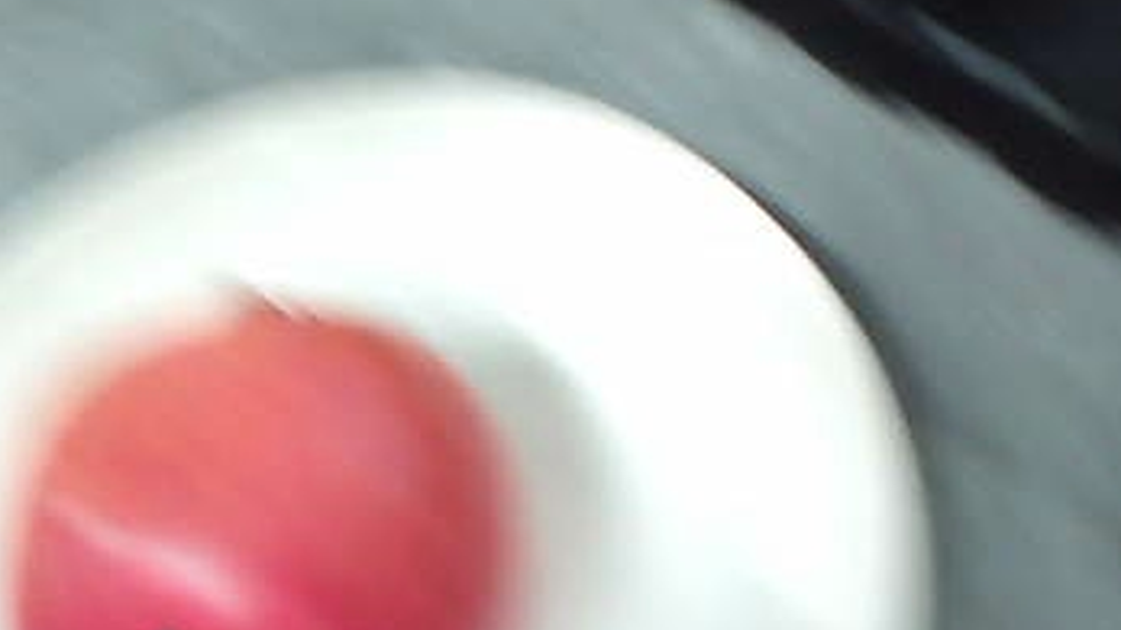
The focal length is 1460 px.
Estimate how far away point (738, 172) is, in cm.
29.3
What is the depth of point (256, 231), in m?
0.30
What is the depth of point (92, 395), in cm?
20.5
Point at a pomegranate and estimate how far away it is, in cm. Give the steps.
Location: (276, 489)
Edges: (14, 612), (505, 482)
Size in pixels = √((505 − 14)² + (612 − 482)²) = 508 px
Actual size ≈ 6.9 cm
Distance = focal length × actual size ÷ size in pixels = 1460 × 6.9 ÷ 508 = 19.8 cm
